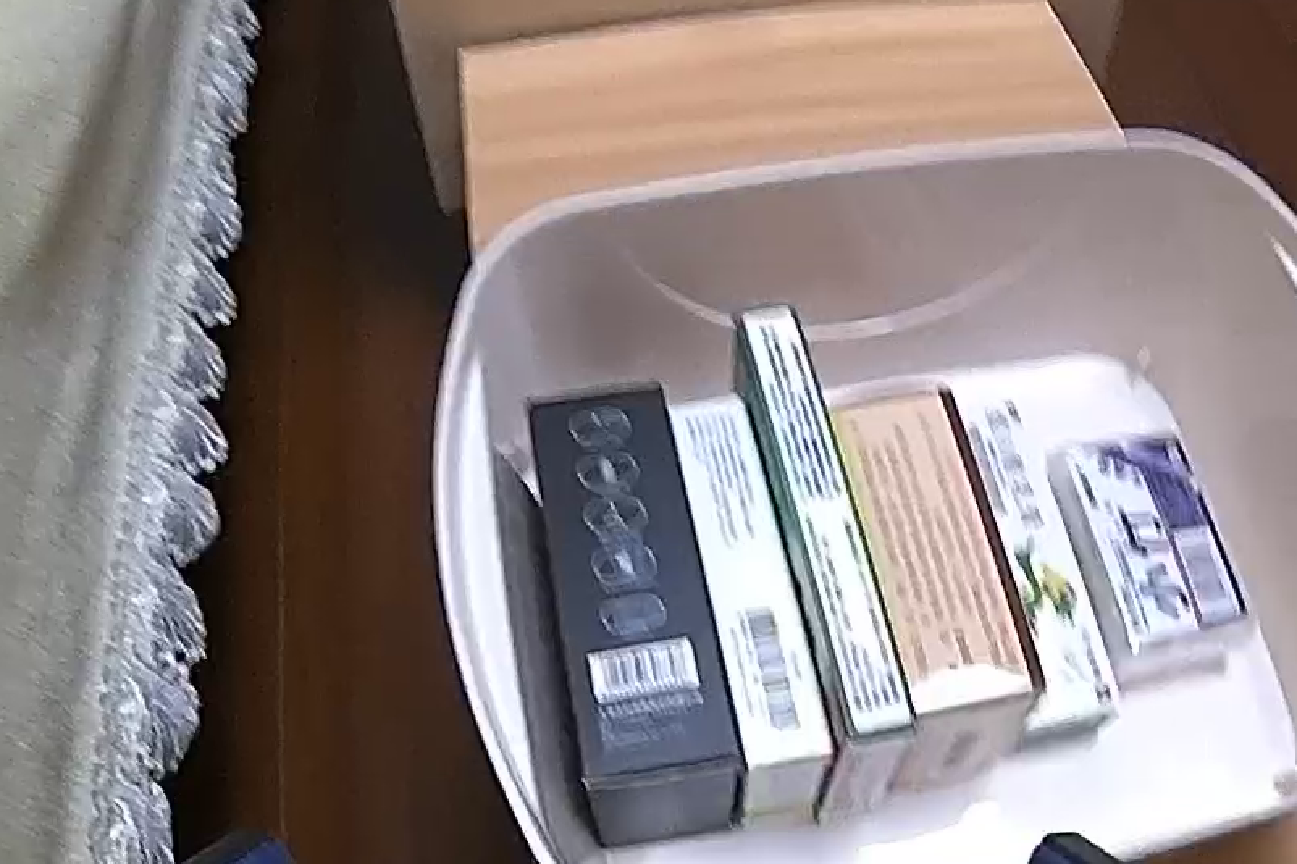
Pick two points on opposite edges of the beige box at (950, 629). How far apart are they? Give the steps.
True span ≈ 12.1 cm
Edge pixels: (910, 395), (975, 776)
Span in the image = √((975 - 910)² + (776 - 395)²) = 387 px
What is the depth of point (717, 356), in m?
0.423
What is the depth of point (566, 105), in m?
0.562
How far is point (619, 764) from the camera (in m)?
0.322
